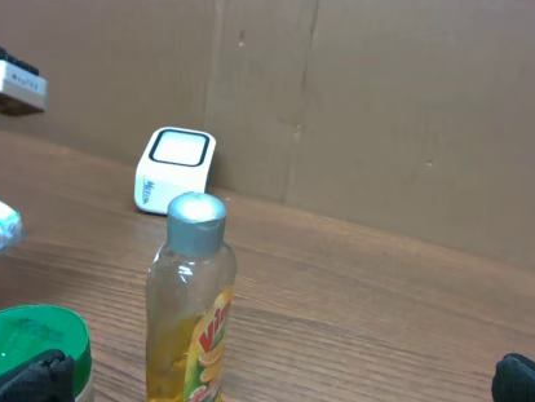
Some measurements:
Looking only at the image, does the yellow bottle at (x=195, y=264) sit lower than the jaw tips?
No.
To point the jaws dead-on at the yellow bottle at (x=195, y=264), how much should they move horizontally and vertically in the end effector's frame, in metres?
You'd move 0.052 metres left and 0.043 metres down.
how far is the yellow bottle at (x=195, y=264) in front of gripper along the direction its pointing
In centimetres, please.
Close to 12.1 centimetres.
